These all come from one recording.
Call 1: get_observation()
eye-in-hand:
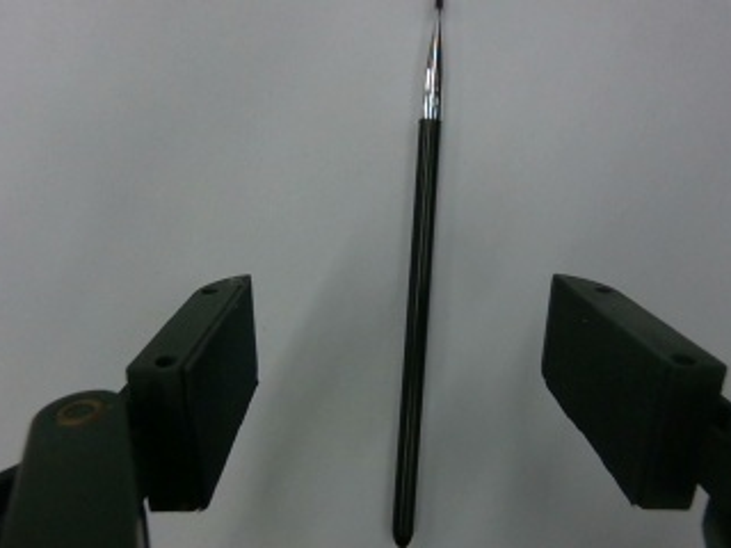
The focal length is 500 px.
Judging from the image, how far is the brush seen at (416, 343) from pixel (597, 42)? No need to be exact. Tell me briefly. Close to 98 mm.
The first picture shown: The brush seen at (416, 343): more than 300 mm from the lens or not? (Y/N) N
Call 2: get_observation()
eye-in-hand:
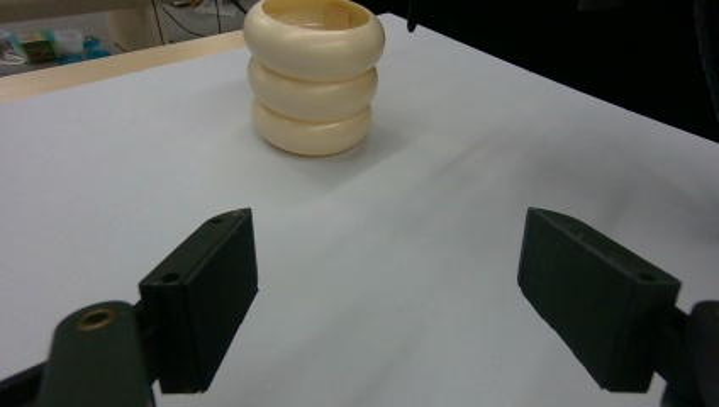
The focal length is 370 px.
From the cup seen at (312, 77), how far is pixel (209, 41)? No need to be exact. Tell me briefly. roughly 322 mm
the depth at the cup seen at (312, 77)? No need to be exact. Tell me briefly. Estimated at 249 mm.
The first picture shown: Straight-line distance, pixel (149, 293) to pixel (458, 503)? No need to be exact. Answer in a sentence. That's roughly 107 mm.
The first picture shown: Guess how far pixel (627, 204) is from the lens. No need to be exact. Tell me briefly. 136 mm from the camera.
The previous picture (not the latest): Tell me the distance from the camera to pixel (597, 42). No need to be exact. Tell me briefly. Estimated at 137 mm.
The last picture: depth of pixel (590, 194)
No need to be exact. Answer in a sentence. The camera is 319 mm from pixel (590, 194).
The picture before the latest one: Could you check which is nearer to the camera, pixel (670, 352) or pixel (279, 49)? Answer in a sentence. Pixel (670, 352) is nearer.
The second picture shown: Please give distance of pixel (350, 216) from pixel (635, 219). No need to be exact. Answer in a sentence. I'd say 238 mm.
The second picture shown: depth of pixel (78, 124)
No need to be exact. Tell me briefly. Estimated at 295 mm.
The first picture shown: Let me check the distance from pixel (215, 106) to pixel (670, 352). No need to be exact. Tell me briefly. Close to 129 mm.
